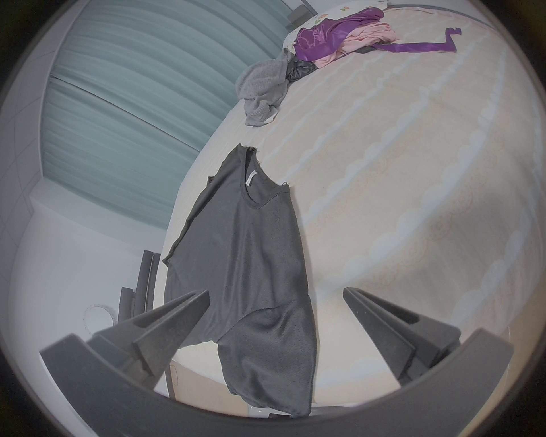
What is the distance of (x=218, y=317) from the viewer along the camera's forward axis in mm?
198

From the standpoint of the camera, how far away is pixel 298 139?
0.718 ft

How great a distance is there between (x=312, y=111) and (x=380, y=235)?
0.23 m

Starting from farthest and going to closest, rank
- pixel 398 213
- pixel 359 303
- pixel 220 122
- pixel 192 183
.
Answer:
pixel 220 122, pixel 192 183, pixel 398 213, pixel 359 303

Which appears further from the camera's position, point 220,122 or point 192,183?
point 220,122

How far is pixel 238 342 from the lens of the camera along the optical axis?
150mm

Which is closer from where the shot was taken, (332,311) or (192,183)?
(332,311)

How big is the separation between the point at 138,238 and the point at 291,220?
272.4cm

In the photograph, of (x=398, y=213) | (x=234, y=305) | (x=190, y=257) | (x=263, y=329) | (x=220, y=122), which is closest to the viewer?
(x=398, y=213)

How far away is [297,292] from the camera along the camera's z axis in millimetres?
130

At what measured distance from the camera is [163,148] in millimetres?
1284

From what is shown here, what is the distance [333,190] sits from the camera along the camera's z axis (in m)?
0.15

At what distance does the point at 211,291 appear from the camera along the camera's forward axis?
0.784 feet

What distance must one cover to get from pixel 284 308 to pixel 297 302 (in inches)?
0.69

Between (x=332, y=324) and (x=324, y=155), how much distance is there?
18.2 cm

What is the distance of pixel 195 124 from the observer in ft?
4.01

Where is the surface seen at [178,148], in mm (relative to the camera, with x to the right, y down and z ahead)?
(-1028, -770, 1343)

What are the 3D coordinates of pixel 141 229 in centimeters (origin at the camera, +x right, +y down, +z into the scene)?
(-214.2, 17.8, 191.3)

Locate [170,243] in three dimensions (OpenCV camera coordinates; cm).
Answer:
(-55.6, 13.4, 69.8)

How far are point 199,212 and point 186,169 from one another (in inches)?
59.22

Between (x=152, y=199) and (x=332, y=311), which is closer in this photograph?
(x=332, y=311)

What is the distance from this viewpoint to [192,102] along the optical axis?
1054 millimetres

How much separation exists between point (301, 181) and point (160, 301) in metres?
0.80
